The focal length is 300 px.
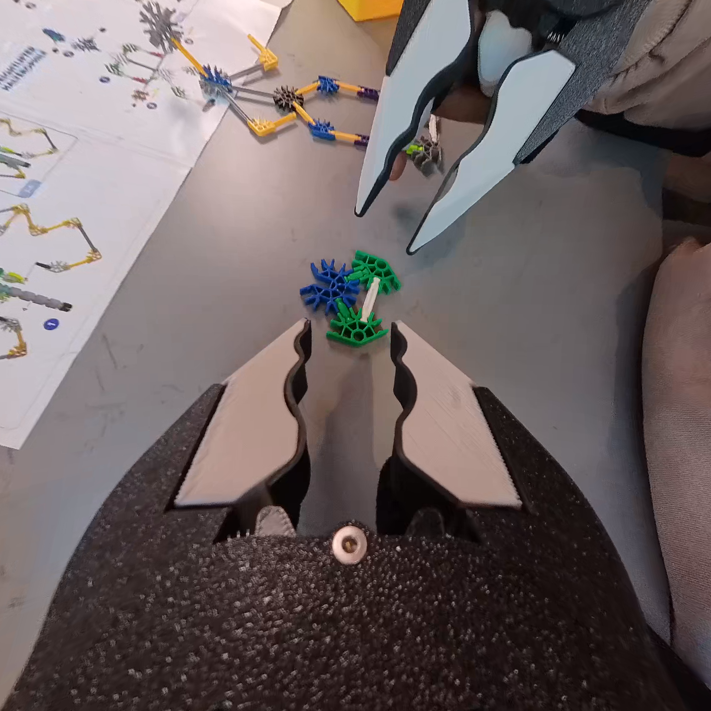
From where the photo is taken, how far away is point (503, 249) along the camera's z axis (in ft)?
0.740

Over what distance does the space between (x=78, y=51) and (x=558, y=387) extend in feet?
1.349

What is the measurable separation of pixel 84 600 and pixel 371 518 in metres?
0.127

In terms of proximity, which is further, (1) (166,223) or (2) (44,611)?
(1) (166,223)

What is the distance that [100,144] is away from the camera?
0.195 meters

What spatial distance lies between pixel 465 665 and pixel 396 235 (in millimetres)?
216

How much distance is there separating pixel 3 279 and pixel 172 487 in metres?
0.190

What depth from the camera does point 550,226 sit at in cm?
24.0

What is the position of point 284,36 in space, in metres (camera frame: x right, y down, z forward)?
(-0.061, -0.275, 0.257)

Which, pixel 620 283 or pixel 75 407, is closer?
pixel 75 407

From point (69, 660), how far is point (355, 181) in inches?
9.96

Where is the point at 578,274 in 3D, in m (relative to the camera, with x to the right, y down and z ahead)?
(0.172, -0.063, 0.230)

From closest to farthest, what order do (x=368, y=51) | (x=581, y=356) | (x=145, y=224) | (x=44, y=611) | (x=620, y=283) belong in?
(x=44, y=611) → (x=145, y=224) → (x=581, y=356) → (x=620, y=283) → (x=368, y=51)

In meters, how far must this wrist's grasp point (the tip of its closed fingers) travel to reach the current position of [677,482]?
0.192

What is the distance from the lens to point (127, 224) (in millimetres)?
182

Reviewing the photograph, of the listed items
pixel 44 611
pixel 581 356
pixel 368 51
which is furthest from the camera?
pixel 368 51

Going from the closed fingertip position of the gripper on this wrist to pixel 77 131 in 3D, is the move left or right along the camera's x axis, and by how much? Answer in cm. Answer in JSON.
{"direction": "left", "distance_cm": 18.2}

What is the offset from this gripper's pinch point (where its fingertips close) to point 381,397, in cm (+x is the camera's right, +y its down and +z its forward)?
(1.5, 3.9, 2.3)

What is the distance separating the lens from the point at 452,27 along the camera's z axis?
13.7cm

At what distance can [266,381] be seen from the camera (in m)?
0.096

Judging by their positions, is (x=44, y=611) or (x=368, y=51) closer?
(x=44, y=611)

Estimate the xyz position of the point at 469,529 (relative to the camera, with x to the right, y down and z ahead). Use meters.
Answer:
(0.024, 0.036, 0.062)

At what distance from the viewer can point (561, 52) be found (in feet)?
0.428

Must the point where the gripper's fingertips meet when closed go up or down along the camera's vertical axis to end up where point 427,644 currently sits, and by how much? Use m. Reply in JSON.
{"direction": "down", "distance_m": 0.055}

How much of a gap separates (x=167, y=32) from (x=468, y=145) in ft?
0.752

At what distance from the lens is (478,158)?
0.493 feet

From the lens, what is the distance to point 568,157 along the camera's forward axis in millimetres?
269
